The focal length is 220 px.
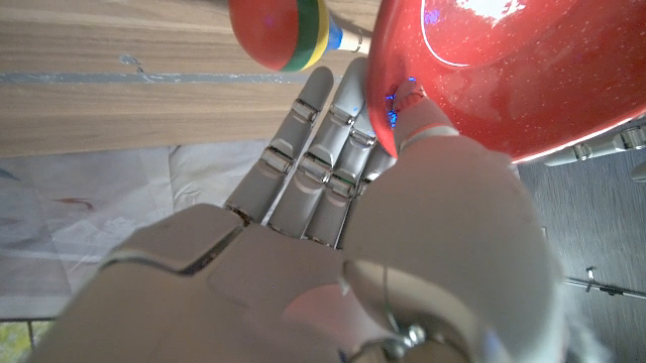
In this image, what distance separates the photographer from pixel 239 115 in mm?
370

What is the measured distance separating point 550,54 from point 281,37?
6.13 inches

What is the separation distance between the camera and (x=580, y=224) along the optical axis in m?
1.35

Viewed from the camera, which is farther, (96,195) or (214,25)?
(96,195)

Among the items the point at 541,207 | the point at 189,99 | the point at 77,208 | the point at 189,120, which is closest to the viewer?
the point at 189,99

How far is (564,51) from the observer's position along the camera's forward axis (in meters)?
0.12

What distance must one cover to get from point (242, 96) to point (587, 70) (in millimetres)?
323

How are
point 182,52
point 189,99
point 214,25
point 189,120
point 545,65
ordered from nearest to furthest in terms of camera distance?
point 545,65
point 214,25
point 182,52
point 189,99
point 189,120

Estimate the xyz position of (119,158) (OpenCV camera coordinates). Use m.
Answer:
(-0.399, -0.055, 0.431)

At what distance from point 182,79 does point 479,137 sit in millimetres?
291

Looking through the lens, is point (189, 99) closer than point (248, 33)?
No

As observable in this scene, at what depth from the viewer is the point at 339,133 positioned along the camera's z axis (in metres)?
0.11

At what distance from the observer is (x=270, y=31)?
0.447 feet

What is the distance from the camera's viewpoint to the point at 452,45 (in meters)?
0.13

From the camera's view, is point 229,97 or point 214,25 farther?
point 229,97

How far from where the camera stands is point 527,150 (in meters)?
0.14

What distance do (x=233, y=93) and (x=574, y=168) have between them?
190.8cm

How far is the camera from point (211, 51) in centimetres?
21.5

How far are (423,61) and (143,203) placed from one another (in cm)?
52.0

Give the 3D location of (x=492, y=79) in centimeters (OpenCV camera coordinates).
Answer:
(10.3, -6.4, 14.0)

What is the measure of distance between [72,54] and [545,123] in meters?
0.36

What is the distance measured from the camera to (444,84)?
0.460ft

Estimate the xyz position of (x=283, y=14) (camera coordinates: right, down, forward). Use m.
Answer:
(-0.026, -0.095, 0.132)
